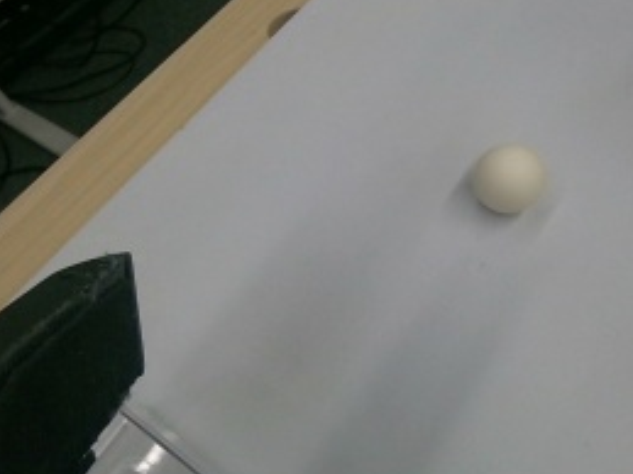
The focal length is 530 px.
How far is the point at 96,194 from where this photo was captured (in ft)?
1.40

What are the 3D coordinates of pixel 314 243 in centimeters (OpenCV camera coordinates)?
(-0.1, 0.4, 33.6)

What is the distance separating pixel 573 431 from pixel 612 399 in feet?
0.09

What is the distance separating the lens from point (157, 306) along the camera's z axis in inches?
13.26

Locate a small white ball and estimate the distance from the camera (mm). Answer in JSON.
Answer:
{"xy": [504, 177], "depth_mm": 289}

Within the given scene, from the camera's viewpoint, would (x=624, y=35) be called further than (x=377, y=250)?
Yes

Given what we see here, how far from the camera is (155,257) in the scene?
357 millimetres

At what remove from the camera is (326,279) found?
1.054ft

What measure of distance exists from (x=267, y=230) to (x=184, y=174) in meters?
0.09

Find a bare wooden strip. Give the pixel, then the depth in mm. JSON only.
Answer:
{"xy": [81, 177], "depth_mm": 440}

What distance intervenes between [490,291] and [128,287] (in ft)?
0.81

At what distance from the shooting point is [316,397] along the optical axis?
286 millimetres

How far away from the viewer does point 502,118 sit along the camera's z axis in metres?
0.35

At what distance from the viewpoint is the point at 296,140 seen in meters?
0.38

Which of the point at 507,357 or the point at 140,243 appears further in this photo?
the point at 140,243

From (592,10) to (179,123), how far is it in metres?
0.34

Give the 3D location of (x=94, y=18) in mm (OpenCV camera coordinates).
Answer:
(-749, -741, 1843)

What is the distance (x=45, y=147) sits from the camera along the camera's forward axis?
1.54 meters

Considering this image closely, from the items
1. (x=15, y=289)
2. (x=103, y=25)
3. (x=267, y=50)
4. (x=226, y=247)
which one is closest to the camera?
(x=226, y=247)
